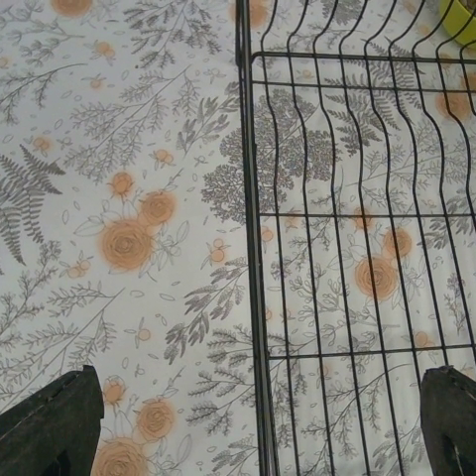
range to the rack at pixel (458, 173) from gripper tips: 40 centimetres
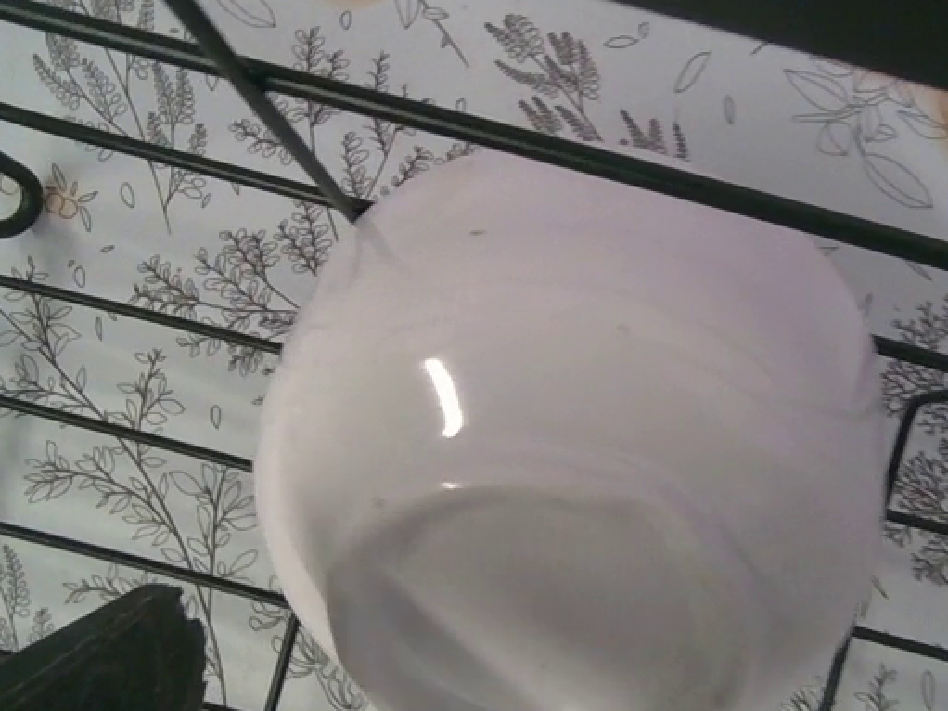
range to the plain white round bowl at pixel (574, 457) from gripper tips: 2 centimetres
